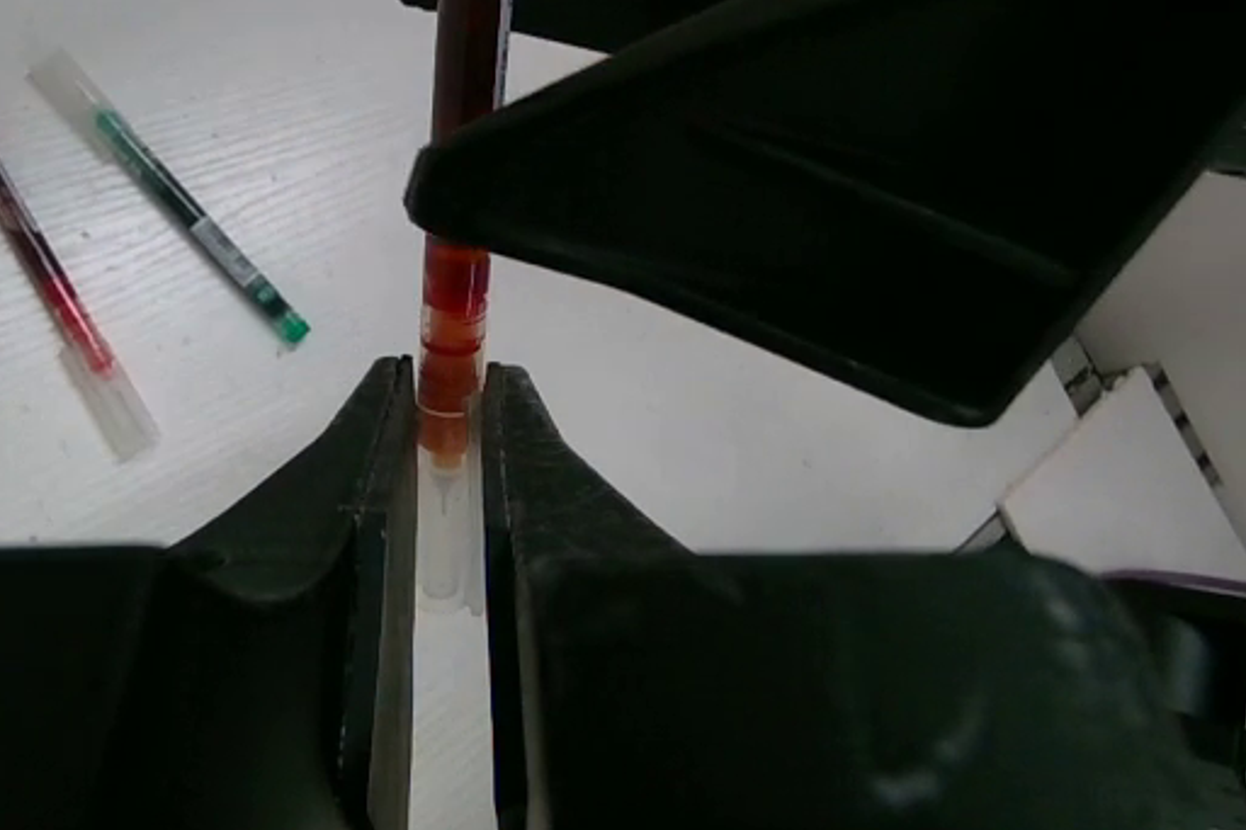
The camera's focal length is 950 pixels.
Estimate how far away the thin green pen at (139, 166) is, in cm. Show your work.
True span ≈ 14.2 cm
Endpoints: (42, 59), (297, 342)
Span in pixels = sqrt((297 - 42)^2 + (342 - 59)^2) = 381 px
Distance = focal length * true span / span in pixels = 950 * 14.2 / 381 = 35.4 cm
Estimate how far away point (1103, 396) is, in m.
0.602
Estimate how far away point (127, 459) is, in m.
0.326
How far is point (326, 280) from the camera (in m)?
0.379
